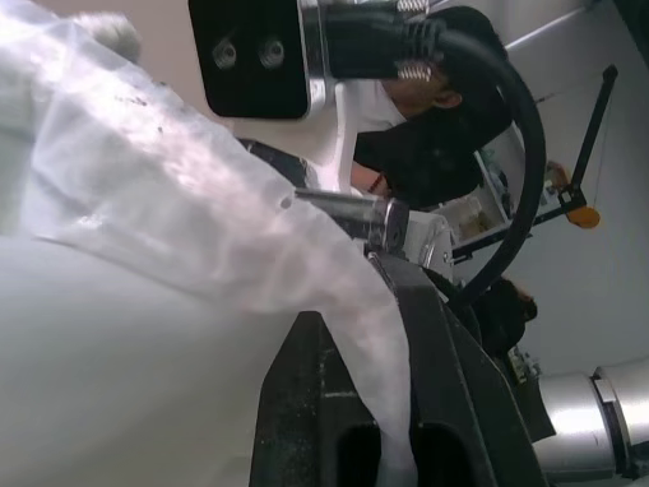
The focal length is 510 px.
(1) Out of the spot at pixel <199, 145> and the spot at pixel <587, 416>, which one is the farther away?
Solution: The spot at pixel <587, 416>.
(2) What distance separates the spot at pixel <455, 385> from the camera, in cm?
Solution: 6 cm.
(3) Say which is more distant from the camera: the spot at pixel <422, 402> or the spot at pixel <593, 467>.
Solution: The spot at pixel <593, 467>.
